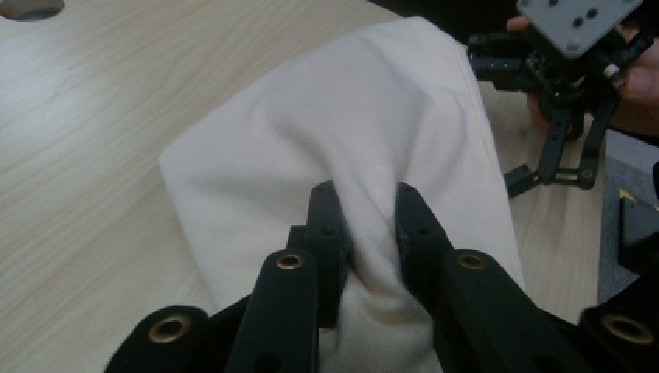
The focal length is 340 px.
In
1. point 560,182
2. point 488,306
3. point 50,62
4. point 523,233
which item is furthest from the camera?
point 50,62

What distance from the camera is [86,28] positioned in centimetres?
29.5

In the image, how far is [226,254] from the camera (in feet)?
0.527

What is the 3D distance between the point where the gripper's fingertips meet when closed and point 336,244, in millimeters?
39

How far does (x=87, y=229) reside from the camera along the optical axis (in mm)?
197

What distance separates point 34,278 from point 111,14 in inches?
9.92

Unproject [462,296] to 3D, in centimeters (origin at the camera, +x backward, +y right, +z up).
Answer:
(-6.2, 2.4, -2.0)

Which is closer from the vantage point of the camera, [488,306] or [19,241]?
[488,306]

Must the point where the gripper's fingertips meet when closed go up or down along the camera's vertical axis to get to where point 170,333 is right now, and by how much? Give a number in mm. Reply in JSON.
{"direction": "down", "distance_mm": 18}

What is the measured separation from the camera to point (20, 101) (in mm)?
241

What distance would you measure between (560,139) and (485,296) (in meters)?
0.212

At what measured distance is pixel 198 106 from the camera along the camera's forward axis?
265mm

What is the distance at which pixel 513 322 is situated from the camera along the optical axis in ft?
0.181

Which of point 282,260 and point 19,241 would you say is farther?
point 19,241

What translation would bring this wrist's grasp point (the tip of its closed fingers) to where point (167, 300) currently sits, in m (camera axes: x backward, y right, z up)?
(-0.070, -0.098, -0.055)

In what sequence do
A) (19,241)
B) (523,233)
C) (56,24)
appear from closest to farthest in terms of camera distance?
1. (19,241)
2. (523,233)
3. (56,24)

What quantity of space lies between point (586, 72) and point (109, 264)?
0.313 metres

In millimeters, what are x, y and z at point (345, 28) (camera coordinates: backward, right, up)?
(-358, 17, 168)

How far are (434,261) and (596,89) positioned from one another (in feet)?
0.733

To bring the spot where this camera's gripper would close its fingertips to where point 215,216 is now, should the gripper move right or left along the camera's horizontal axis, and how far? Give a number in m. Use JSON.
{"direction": "left", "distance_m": 0.066}

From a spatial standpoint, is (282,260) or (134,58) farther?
(134,58)

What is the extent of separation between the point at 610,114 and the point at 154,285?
0.298 m

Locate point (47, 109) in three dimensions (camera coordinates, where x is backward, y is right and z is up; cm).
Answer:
(-24.1, -20.3, 5.6)

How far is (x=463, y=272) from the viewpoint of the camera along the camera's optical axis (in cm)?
6.8

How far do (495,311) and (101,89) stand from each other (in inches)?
11.95

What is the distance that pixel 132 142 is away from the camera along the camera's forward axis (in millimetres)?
236

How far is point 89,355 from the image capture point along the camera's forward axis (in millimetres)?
164
